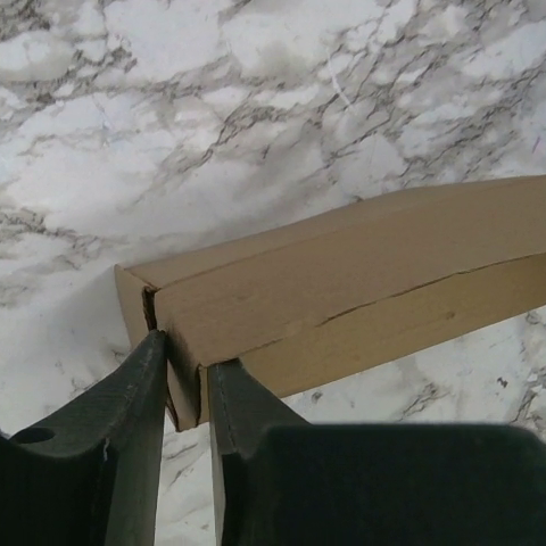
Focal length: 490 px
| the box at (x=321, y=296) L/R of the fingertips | right |
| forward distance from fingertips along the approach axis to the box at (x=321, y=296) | 0.009 m |
